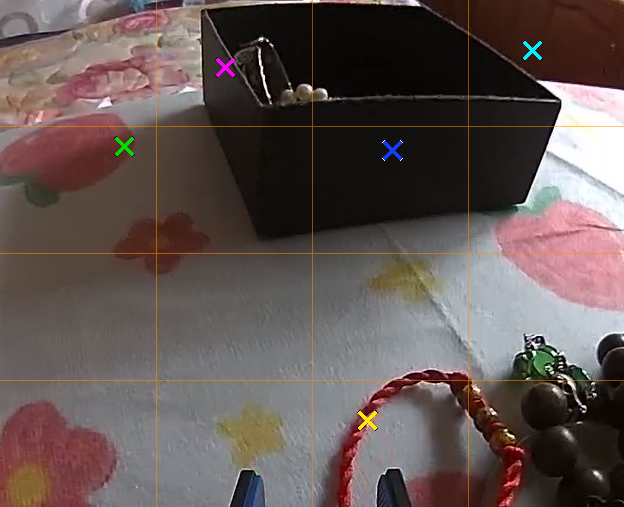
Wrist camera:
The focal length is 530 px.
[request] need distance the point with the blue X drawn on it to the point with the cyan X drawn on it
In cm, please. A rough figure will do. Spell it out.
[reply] One hundred seventy centimetres.
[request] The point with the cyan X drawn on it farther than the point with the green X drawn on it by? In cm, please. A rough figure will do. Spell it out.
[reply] One hundred thirty-three centimetres.
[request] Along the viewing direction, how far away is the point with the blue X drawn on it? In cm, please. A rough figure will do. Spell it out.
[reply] Nineteen centimetres.
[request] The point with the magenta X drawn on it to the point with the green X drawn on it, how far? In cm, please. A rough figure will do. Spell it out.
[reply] Seven centimetres.
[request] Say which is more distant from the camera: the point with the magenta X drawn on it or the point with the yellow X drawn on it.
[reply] The point with the magenta X drawn on it.
